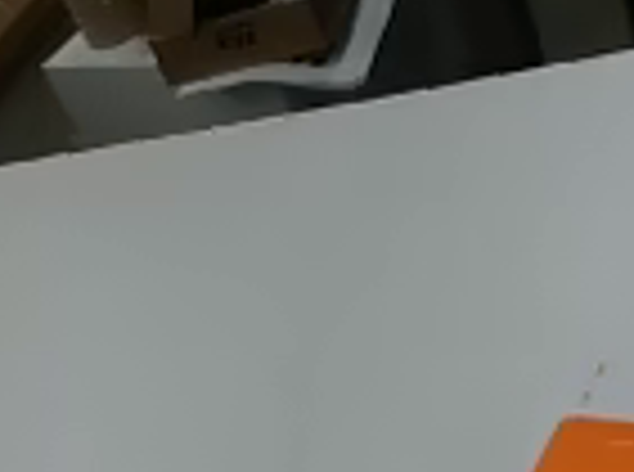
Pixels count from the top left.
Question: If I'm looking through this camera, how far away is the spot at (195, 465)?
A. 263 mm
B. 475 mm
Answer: B. 475 mm

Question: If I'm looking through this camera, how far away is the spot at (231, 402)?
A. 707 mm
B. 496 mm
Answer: B. 496 mm

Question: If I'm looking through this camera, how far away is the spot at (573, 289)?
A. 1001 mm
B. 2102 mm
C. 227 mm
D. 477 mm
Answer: D. 477 mm

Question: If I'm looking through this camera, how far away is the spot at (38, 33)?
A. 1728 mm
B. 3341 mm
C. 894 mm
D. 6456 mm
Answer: B. 3341 mm

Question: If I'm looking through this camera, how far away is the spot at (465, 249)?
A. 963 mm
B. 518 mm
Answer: B. 518 mm

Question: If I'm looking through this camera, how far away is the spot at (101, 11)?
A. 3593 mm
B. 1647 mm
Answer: B. 1647 mm

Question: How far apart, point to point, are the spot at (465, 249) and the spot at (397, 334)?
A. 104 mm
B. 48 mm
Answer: B. 48 mm

